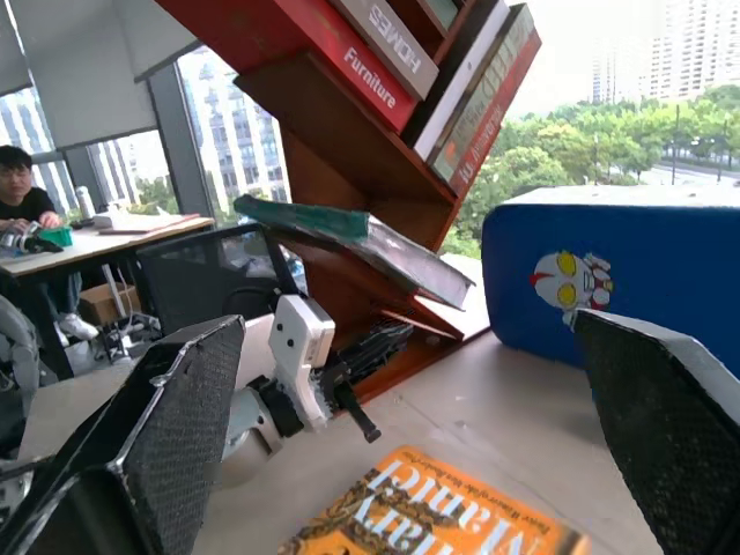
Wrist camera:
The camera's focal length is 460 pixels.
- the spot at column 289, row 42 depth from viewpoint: 14 inches.
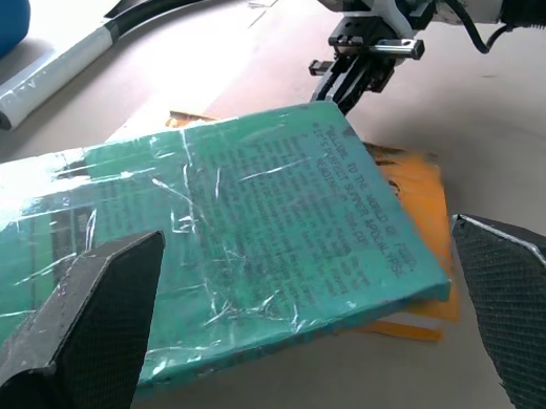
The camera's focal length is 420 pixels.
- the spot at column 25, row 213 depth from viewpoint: 7 inches.
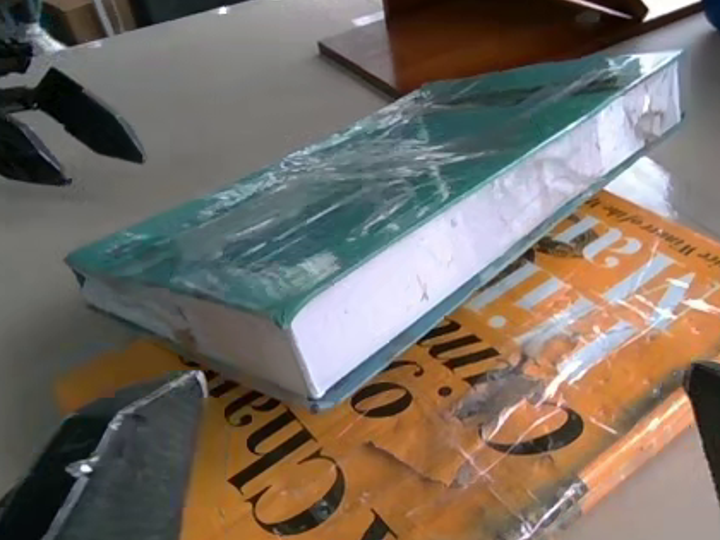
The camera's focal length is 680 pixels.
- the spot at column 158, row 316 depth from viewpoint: 9 inches.
